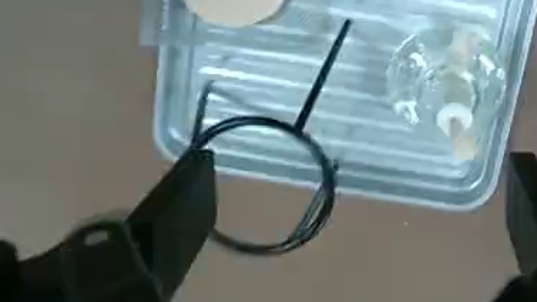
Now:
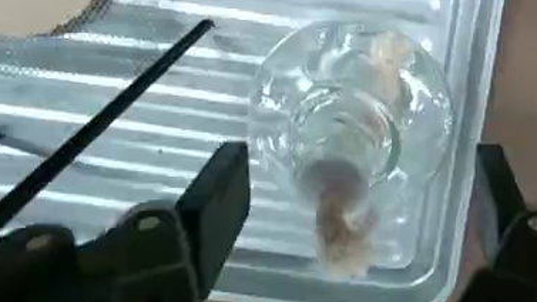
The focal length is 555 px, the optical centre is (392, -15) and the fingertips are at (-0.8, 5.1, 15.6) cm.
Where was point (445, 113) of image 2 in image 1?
[505, 79]
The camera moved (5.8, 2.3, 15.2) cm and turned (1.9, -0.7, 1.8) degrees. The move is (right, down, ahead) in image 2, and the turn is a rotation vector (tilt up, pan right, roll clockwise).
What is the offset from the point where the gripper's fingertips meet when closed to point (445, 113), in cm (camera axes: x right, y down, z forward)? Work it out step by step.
Same point in image 1: (505, 79)
Lens distortion: small
Corrected for the turn = (505, 79) rotated by (-1.9, 0.7, -1.8) degrees = (516, 95)
Disparity in x = 516 - 445 = 71 px
Pixels from centre = 516 - 392 = 124 px
Depth = (focal length * move right - pixels from centre * move ahead) / disparity = (555 * 5.8 - 124 * 15.2) / 71 = (3219 - 1884.8) / 71 = 1334.2 / 71 = 18.8 cm
Right of the camera = (x - centre x) * depth / focal length = (445 - 392) * 18.8 / 555 = 1.8 cm
Down from the camera = (y - centre y) * depth / focal length = (113 - (-15)) * 18.8 / 555 = 4.3 cm
Offset = (right, down, depth) - fingertips = (1.8, 4.3, 18.8) - (-0.8, 5.1, 15.6) = (2.6, -0.8, 3.2) cm
Between the fingers? no
